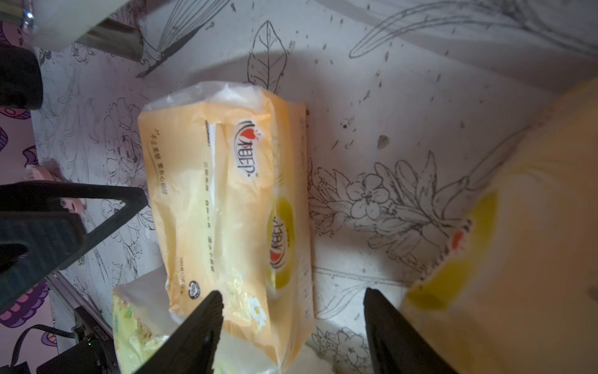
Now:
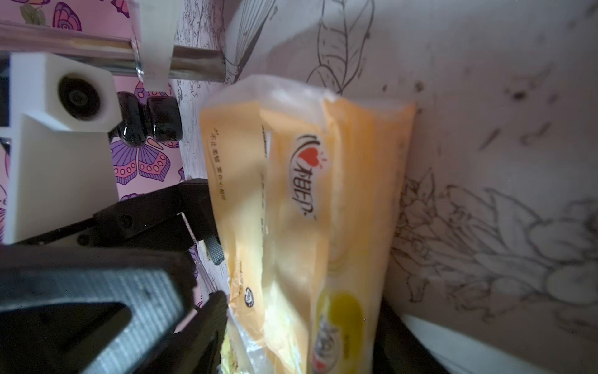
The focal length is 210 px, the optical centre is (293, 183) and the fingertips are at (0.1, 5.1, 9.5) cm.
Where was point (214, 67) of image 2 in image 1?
[126, 42]
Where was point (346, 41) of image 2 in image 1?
[268, 72]
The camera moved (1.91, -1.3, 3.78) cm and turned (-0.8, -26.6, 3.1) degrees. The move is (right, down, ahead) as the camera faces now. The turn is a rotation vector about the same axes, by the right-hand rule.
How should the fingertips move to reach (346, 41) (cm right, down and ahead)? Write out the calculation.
In image 1: (268, 72)
Lens distortion: small
Without the rotation = (268, 72) rotated by (0.8, 26.6, -3.1) degrees = (362, 62)
Shift in y = 62 - 41 = 21 px
Pixels from centre = 62 - 183 = -121 px
Depth = (focal length * move down - pixels from centre * move ahead) / shift = (210 * (-1.3) - (-121) * 3.78) / 21 = (-273 - (-457.38)) / 21 = 184.38 / 21 = 8.8 cm
Right of the camera: about 2.2 cm
Down from the camera: about -5.5 cm
From the fingertips = (right, down, depth) - fingertips = (2.2, -5.5, 8.8) - (0.1, 5.1, 9.5) = (2.1, -10.6, -0.7) cm
Between the fingers? no
